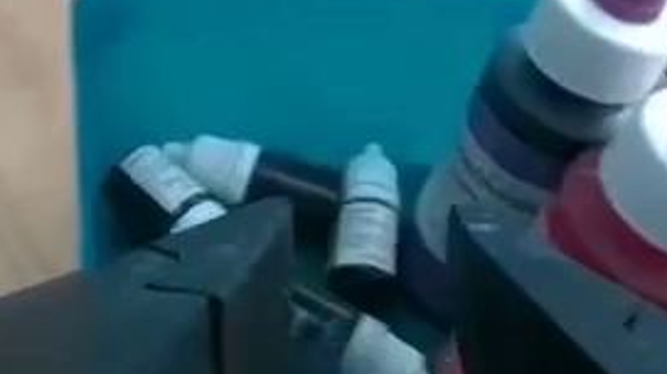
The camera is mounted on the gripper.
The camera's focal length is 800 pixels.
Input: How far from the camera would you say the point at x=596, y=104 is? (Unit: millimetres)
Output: About 153 millimetres
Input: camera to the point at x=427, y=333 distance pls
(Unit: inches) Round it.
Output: About 8 inches
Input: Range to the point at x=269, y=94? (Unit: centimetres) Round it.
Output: About 21 centimetres
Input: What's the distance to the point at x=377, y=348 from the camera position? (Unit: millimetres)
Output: About 179 millimetres
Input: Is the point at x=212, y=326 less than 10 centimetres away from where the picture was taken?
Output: Yep
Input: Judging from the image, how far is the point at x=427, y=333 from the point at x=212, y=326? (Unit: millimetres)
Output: About 134 millimetres
